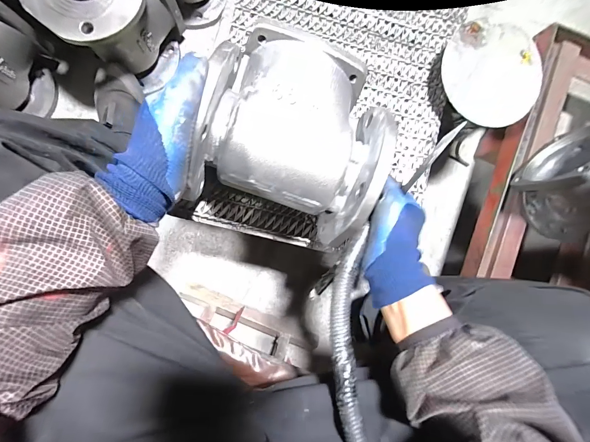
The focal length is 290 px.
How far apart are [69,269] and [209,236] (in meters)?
0.436

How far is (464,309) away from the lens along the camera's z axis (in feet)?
1.069

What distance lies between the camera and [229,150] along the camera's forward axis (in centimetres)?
30.2

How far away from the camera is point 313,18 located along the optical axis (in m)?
0.475

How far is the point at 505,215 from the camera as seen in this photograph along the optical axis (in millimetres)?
595

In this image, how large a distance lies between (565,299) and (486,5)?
76.1 cm

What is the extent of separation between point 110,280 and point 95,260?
0.020 m

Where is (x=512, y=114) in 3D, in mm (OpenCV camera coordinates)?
(343, -168, 462)

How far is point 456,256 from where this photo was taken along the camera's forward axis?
0.700 meters

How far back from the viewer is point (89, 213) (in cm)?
21.1

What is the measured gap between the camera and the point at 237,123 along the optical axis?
0.964 ft

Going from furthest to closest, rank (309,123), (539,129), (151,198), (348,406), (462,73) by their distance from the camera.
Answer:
(539,129) > (462,73) > (309,123) > (348,406) > (151,198)

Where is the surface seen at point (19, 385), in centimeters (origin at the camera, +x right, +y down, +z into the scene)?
(-17.9, 10.7, 19.1)

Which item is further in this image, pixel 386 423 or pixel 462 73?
pixel 462 73

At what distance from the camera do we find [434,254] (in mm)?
713

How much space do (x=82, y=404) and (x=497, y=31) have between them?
0.698 metres

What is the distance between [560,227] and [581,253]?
0.259 ft

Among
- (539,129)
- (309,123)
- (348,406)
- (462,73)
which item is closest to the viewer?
(348,406)

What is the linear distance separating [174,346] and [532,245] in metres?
0.804

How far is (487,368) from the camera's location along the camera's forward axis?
0.772 feet

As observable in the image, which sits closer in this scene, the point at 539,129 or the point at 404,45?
the point at 404,45

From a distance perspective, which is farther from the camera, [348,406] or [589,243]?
[589,243]

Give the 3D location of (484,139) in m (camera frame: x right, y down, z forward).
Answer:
(0.445, -0.192, 0.689)
